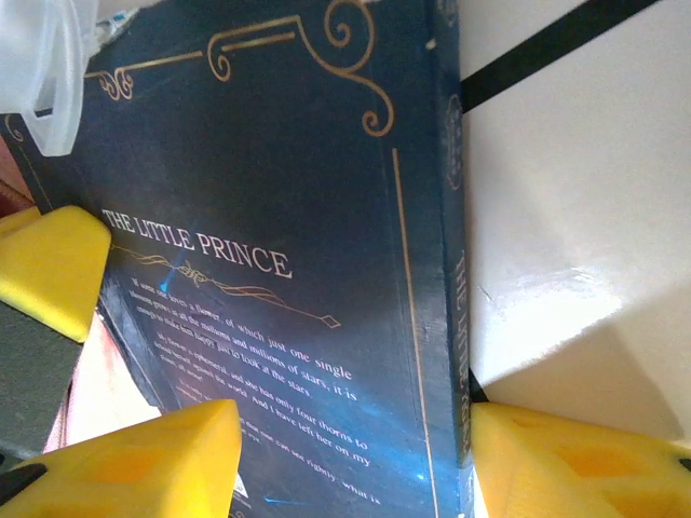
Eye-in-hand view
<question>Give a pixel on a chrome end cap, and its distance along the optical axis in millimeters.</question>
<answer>no chrome end cap in this image</answer>
<question>Distance of the point at (402, 418) from the lens (millimeters)? Roughly is fine. Leave out the unit.</question>
<answer>92</answer>
